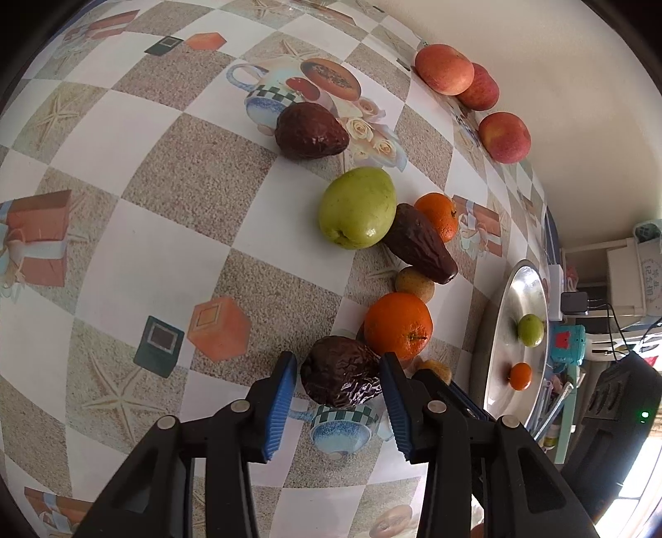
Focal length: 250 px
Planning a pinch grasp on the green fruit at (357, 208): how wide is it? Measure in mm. 37 millimetres
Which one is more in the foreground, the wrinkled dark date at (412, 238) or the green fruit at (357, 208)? The green fruit
